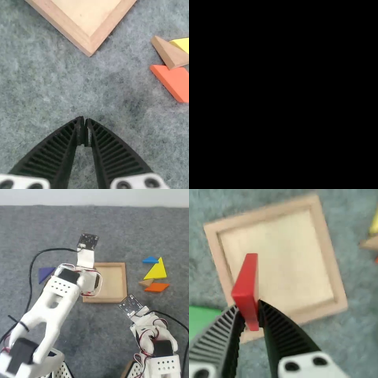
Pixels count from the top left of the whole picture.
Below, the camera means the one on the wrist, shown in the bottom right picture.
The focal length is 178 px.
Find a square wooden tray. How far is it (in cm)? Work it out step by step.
Position in the image: (326, 273)
Edge pixels: (221, 283), (333, 250)
Apparent size = sqrt((333 - 221)^2 + (283 - 250)^2) = 117 px
Actual size ≈ 10.7 cm
Depth = focal length * actual size / apparent size = 178 * 10.7 / 117 = 16.3 cm
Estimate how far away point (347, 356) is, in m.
0.182
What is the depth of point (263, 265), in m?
0.170
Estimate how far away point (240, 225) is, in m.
0.166
